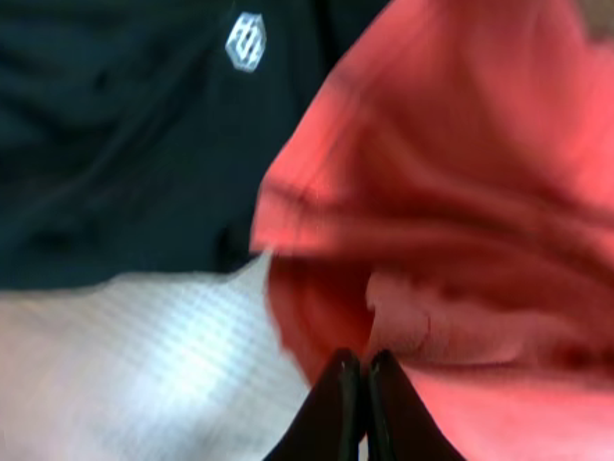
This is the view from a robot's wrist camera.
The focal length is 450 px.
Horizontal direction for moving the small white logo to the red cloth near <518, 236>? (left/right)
right
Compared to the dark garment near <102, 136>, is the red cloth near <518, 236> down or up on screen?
down
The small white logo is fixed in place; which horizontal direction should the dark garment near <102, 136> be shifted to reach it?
right
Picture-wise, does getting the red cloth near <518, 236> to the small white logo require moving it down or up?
up
